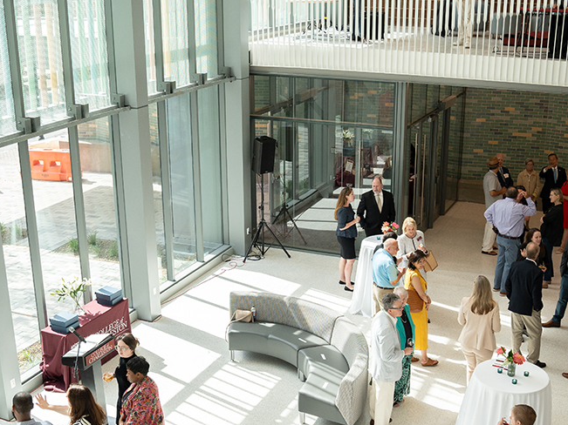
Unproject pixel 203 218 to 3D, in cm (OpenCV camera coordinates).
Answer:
(-128, 10, 1286)

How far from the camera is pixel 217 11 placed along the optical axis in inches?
488

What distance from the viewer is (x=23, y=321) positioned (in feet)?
29.5

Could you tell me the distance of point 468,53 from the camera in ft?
36.7

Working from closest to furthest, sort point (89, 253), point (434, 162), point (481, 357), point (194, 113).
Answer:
point (481, 357)
point (89, 253)
point (194, 113)
point (434, 162)

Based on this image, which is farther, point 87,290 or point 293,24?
point 293,24

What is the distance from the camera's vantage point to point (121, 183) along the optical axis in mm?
10492

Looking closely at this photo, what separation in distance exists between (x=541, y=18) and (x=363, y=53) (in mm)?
2540

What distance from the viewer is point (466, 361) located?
30.5 feet

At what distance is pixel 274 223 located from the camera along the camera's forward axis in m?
13.6

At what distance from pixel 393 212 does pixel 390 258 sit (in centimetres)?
346

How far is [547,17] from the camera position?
11.0 metres

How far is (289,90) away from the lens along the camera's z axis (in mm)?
13291

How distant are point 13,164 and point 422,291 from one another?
466cm

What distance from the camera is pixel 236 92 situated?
500 inches

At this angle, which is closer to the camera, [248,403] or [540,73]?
[248,403]

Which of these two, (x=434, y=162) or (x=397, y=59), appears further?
(x=434, y=162)

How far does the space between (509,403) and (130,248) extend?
5633 mm

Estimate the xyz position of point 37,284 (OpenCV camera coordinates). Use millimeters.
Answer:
(-2776, 818, 9052)

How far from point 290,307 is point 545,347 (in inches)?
131

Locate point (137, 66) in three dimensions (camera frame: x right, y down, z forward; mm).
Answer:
(-1814, -1803, 10139)

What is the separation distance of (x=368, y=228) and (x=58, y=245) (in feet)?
15.2

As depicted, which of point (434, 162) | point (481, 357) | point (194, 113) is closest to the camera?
point (481, 357)
